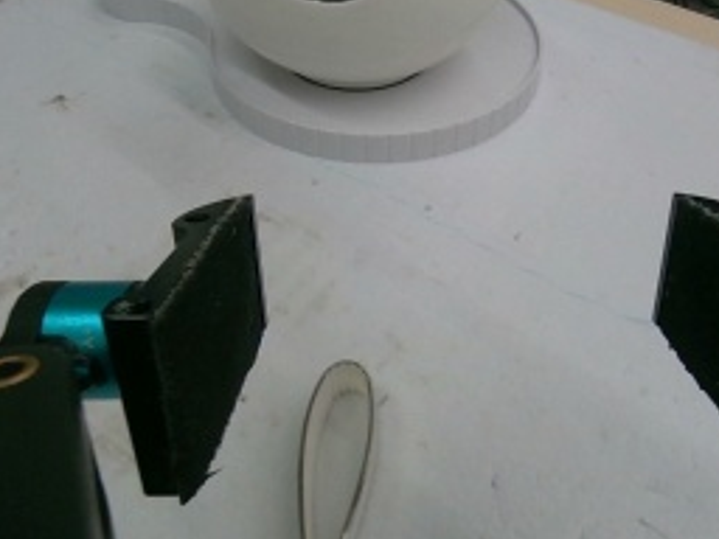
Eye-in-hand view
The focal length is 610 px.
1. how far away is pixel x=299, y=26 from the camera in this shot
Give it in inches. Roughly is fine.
about 9 inches
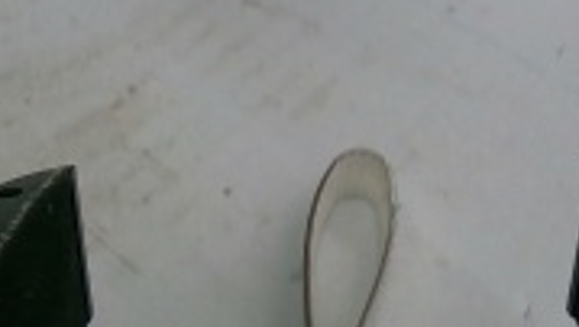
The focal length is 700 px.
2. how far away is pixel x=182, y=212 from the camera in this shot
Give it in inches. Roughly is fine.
about 7 inches
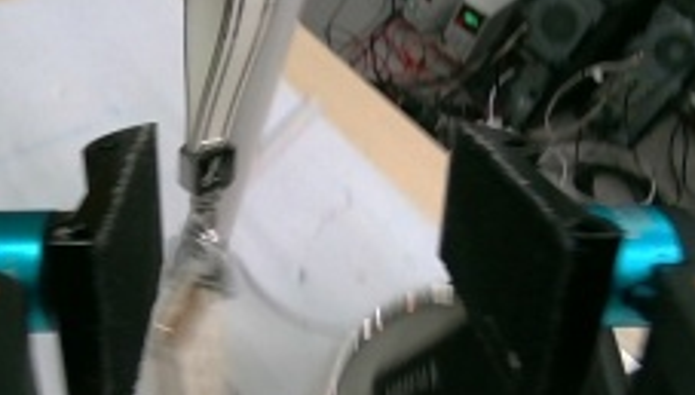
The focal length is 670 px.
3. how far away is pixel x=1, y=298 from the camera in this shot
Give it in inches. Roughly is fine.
about 3 inches
